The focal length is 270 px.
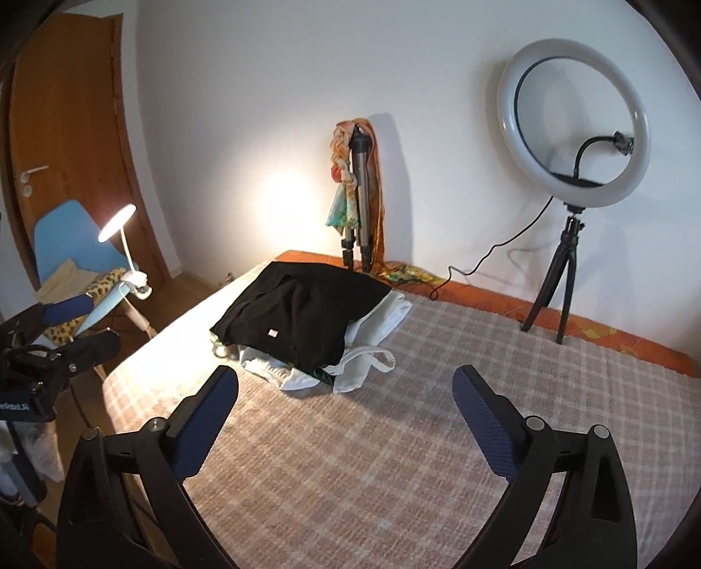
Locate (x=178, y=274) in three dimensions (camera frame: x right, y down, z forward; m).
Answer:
(-1.084, -0.107, 1.520)

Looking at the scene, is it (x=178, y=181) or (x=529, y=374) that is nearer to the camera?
(x=529, y=374)

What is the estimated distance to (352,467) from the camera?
0.247m

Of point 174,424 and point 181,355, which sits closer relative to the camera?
point 174,424

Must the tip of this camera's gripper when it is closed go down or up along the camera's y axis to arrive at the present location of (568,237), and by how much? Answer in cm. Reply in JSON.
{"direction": "up", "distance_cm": 11.5}

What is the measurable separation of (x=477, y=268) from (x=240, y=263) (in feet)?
2.751

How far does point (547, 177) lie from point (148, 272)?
1.805 meters

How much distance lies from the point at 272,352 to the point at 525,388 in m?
0.355

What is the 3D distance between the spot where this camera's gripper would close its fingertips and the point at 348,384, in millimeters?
191

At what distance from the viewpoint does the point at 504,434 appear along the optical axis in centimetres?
6.1

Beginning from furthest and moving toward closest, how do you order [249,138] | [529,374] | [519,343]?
[249,138] > [519,343] > [529,374]

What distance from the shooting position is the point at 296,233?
28.31 inches

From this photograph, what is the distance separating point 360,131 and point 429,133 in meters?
0.125

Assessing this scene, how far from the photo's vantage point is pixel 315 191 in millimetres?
607

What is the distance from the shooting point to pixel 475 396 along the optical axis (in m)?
0.083

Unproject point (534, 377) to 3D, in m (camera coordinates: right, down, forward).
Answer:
(0.267, 0.122, 0.299)

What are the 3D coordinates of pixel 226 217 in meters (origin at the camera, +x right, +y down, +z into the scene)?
(-0.430, -0.267, 0.892)

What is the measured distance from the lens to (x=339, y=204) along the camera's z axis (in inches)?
20.04

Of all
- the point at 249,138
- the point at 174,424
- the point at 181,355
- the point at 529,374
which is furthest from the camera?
the point at 249,138

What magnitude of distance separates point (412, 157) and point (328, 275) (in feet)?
0.877

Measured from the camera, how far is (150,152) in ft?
3.460

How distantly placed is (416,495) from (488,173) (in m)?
0.470

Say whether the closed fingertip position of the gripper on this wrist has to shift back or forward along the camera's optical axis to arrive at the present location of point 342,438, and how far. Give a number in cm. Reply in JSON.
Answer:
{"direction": "forward", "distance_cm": 15.0}

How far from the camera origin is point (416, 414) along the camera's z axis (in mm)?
294

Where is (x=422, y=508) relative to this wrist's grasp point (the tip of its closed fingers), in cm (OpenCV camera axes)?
(7.5, 17.9, 6.6)

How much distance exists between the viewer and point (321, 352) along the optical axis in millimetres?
308

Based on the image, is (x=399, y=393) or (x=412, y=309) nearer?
(x=399, y=393)
